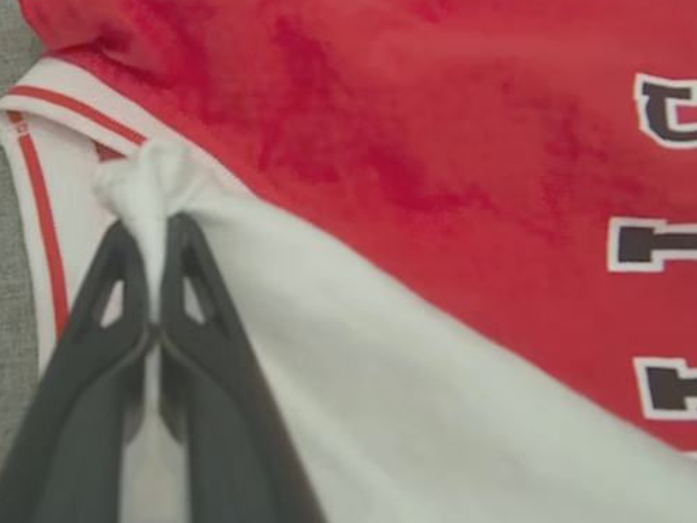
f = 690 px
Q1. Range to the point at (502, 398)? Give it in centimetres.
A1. Around 13.3 cm

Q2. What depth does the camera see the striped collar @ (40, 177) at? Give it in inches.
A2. Around 6.5 in

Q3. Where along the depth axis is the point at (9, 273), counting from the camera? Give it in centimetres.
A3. Around 15.6 cm

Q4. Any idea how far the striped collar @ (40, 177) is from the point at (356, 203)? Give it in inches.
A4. Around 3.2 in

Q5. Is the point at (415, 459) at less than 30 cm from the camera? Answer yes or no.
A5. Yes

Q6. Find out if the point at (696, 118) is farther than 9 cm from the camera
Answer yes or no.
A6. Yes

